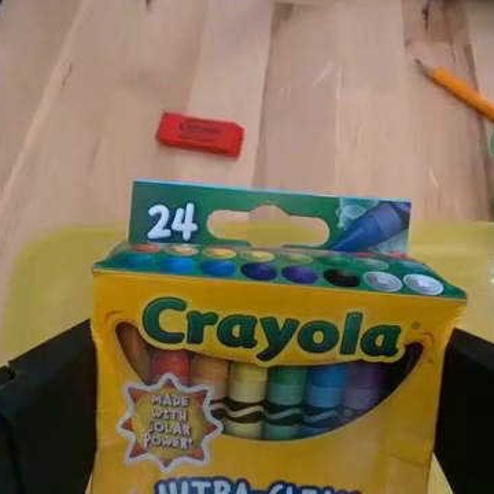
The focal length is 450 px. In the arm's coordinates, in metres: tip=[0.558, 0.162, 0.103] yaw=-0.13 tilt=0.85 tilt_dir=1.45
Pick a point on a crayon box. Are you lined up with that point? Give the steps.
Crayon box: at (273, 350)
Going straight down, the gripper lands at: (261, 327)
Error right in the image ≈ 0.000 m
Error up in the image ≈ -0.011 m
Image right, in the arm's axes = (cos(yaw), sin(yaw)) = (cos(-0.13), sin(-0.13)) = (0.992, -0.130)
Image up, in the arm's axes = (-sin(yaw), cos(yaw)) = (0.130, 0.992)
Move = error right × image right + error up × image up = 0.000 × (0.992, -0.130) + (-0.011) × (0.130, 0.992) = (-0.001, -0.011) m
New position = tip + move = (0.558, 0.162) + (-0.001, -0.011) = (0.557, 0.151) m
Distance to move = √((-0.001)² + (-0.011)²) = 0.011 m
Lined up (within 0.02 m)? 0.011 < 0.02, so yes
